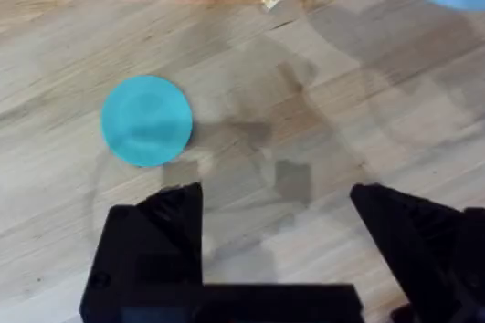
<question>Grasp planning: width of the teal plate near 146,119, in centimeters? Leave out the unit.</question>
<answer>11.5</answer>
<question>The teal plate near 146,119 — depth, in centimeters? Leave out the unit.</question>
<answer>42.3</answer>
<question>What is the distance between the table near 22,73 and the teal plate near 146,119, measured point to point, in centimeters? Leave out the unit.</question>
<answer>16.7</answer>
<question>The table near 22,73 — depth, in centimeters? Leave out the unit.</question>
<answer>42.1</answer>
